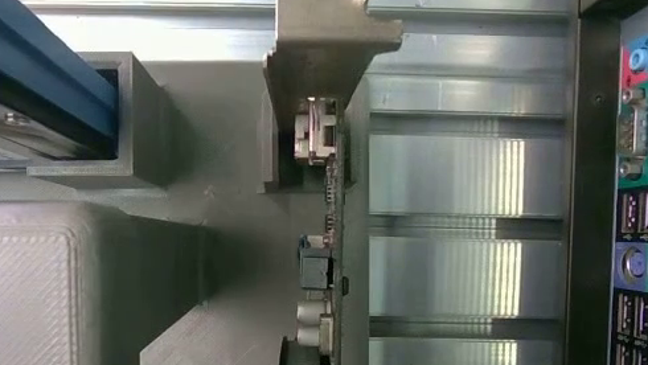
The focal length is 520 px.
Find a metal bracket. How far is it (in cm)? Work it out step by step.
Position in the image: (328, 41)
Opposite edges: (276, 39), (392, 51)
Size in pixels = sqrt((392 - 276)^2 + (51 - 39)^2) = 117 px
Actual size: about 1.8 cm
Distance from the camera = focal length * actual size / size in pixels = 520 * 1.8 / 117 = 8.0 cm
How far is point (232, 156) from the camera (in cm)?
19.8
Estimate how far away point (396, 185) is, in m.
0.204
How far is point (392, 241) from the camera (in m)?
0.205
